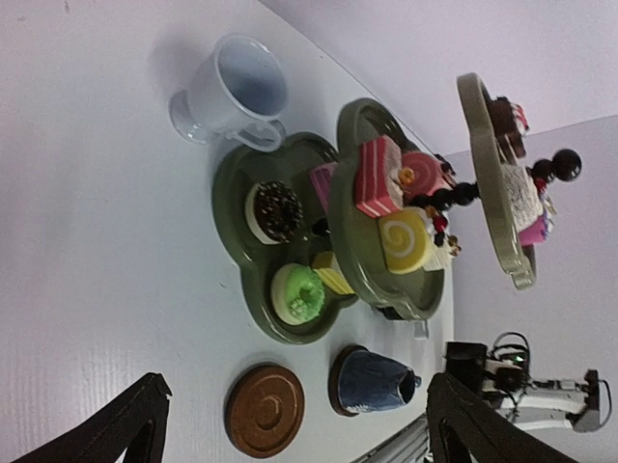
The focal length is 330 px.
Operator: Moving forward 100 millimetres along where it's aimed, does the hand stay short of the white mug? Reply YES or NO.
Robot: YES
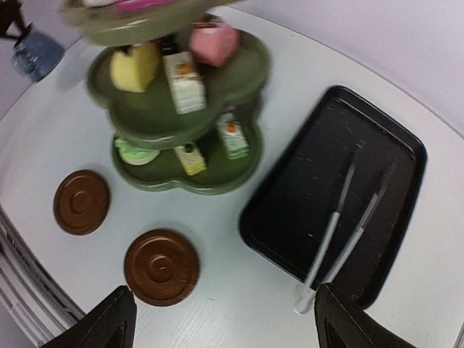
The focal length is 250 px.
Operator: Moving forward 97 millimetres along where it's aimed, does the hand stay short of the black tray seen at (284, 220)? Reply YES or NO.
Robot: YES
